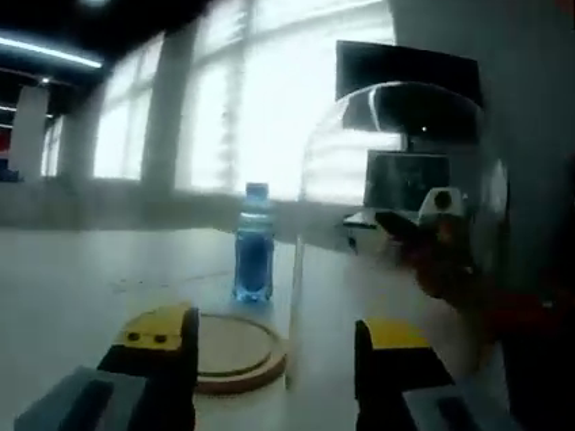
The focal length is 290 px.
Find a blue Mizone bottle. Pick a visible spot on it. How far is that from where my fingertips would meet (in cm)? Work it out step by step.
Where the fingertips would meet: at (277, 302), depth ~ 12.4 cm
Blue Mizone bottle: at (255, 235), depth ~ 47.0 cm
Ahead = object depth - fingertip depth = 47.0 - 12.4 = 34.6 cm
Right of the fingertips ~ -4.3 cm
Down from the fingertips ~ 2.1 cm
Distance = sqrt(ahead**2 + right**2 + down**2) = sqrt(34.6**2 + (-4.3)**2 + 2.1**2) = 34.9 cm
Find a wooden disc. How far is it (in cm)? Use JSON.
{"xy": [243, 354], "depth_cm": 27.7}
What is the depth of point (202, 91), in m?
2.208
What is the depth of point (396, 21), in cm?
131.8
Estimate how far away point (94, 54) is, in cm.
313.8
